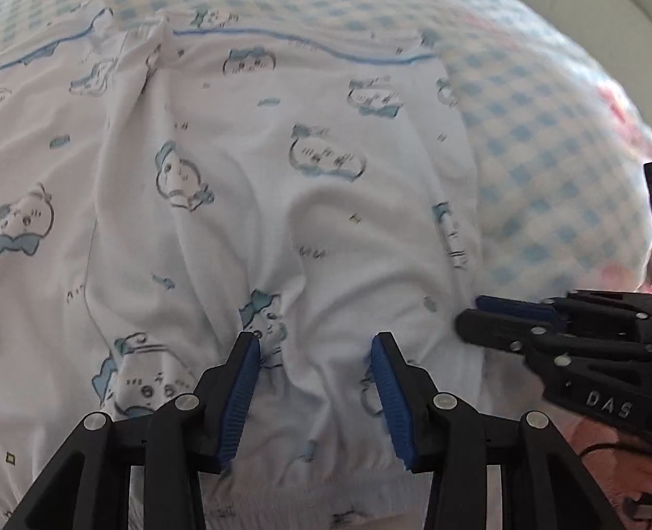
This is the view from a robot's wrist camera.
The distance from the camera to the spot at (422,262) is 153 mm.
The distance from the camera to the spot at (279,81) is 181 mm.
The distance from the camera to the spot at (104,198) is 112 mm.
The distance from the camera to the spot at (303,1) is 249 mm.
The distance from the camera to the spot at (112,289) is 101 mm.
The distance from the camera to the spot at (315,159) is 155 mm.
